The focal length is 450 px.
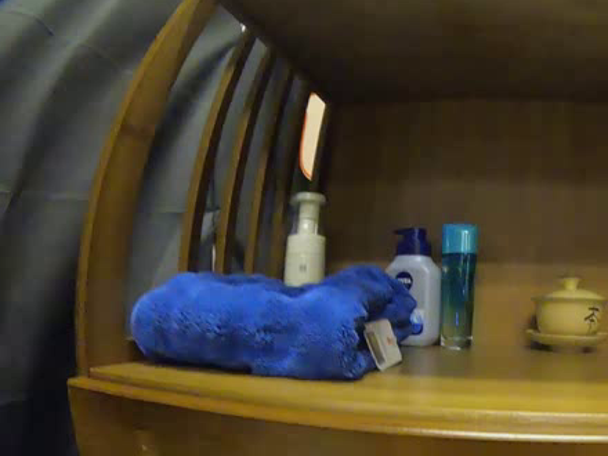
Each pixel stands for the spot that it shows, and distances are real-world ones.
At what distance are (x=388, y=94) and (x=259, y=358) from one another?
49.3cm

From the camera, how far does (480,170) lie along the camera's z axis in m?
0.556

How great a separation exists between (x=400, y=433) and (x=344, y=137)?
0.551m

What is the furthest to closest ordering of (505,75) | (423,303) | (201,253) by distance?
1. (505,75)
2. (423,303)
3. (201,253)

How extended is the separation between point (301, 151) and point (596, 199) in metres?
0.375

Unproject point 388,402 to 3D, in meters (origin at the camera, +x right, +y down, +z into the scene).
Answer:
(0.035, 0.089, 0.186)

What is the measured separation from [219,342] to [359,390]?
95 mm

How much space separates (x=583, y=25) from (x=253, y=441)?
19.69 inches

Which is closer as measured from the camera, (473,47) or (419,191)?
(473,47)

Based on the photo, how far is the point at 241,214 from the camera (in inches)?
18.29

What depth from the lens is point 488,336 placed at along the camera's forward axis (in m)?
0.492

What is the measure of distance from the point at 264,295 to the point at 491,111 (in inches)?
18.25

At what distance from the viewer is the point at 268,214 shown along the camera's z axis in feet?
1.685

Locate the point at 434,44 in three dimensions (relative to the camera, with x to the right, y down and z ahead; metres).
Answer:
(0.120, -0.252, 0.481)

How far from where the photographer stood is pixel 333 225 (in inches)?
24.58

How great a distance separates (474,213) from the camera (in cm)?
54.2

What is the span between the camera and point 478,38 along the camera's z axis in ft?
1.476

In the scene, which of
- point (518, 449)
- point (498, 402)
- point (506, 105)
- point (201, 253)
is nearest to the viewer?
point (518, 449)

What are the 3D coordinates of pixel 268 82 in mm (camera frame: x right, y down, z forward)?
(-56, -189, 496)

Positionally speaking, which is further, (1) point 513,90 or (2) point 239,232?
(1) point 513,90

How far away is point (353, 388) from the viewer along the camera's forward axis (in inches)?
8.68

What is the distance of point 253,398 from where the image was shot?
0.678 feet
